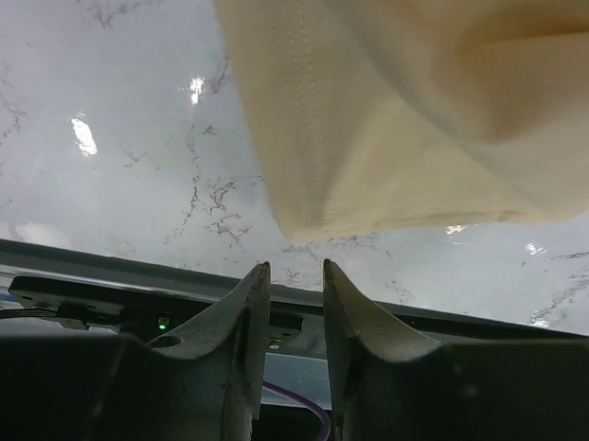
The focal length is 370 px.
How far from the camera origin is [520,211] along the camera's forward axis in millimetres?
147

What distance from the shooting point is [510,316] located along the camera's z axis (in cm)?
25.7

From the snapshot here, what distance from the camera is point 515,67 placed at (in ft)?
0.274

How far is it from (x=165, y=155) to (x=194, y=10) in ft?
0.190

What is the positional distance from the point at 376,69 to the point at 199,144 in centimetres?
6.4

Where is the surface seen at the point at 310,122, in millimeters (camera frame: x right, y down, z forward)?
(5, -30, 115)

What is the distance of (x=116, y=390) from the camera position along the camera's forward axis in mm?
33

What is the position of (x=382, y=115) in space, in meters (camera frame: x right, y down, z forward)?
(0.026, -0.032, 0.112)

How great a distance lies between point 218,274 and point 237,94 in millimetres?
136

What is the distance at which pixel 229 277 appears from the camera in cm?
22.6

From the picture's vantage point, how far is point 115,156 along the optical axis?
0.138 metres

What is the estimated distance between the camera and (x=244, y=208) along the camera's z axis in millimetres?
162

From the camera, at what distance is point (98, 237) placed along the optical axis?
0.633ft

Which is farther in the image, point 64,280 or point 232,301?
point 64,280

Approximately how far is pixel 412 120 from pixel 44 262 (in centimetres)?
22.2

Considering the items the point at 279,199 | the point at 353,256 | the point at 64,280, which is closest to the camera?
the point at 279,199

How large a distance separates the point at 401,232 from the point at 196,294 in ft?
0.479

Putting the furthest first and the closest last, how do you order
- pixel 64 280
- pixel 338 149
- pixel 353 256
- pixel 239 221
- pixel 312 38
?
1. pixel 64 280
2. pixel 353 256
3. pixel 239 221
4. pixel 338 149
5. pixel 312 38

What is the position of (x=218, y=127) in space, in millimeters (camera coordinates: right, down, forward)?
(-25, -31, 122)

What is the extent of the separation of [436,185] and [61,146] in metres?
0.138

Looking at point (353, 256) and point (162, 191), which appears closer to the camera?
point (162, 191)

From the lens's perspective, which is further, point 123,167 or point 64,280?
point 64,280

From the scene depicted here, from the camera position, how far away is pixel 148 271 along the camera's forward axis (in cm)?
22.5
